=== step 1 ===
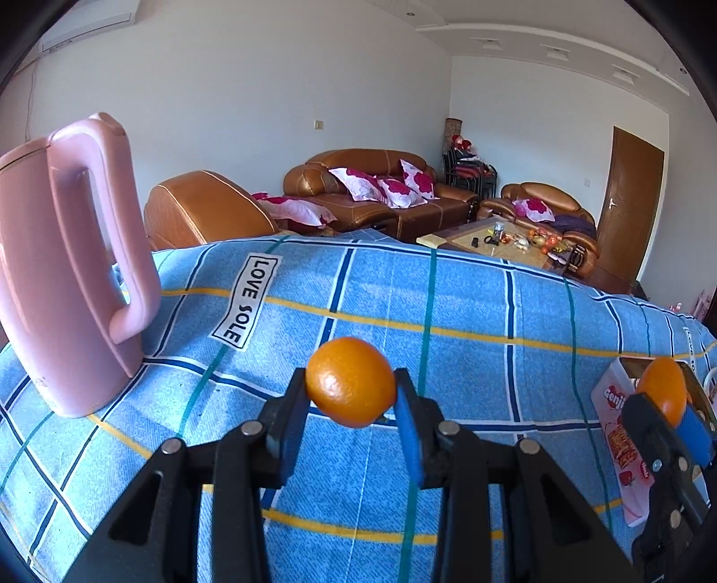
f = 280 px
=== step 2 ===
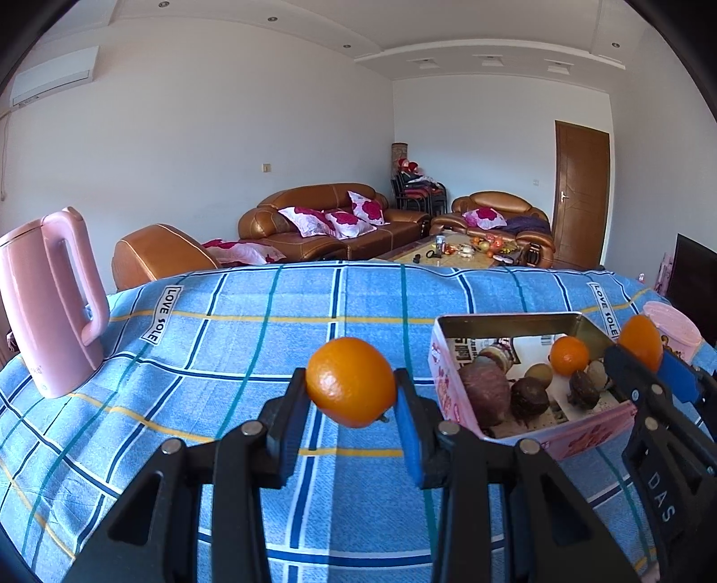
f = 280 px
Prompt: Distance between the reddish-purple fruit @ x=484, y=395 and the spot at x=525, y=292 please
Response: 0.210 m

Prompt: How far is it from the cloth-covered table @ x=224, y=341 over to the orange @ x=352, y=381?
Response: Straight line: 0.237 m.

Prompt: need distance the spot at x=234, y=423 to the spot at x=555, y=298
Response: Close to 0.396 m.

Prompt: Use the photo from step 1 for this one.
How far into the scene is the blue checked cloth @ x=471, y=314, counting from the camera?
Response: The depth is 0.221 m.

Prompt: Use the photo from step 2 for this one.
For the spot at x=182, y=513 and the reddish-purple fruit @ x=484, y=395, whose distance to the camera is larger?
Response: I think the reddish-purple fruit @ x=484, y=395.

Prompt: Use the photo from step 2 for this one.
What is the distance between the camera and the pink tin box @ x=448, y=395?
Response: Its depth is about 0.188 m.

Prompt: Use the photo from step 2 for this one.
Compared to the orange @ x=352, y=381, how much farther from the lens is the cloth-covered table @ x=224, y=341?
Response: About 0.188 m.

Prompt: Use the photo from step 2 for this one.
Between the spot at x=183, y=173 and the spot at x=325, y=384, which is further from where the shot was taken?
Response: The spot at x=183, y=173, by depth.

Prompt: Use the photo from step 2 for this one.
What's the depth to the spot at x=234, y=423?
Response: Close to 0.196 m.

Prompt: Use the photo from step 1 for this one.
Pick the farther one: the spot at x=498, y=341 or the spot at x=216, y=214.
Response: The spot at x=216, y=214 is farther.

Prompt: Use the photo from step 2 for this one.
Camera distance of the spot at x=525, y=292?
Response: Looks like 0.301 m.

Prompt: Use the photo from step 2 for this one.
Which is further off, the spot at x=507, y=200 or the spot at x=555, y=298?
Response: Probably the spot at x=507, y=200.

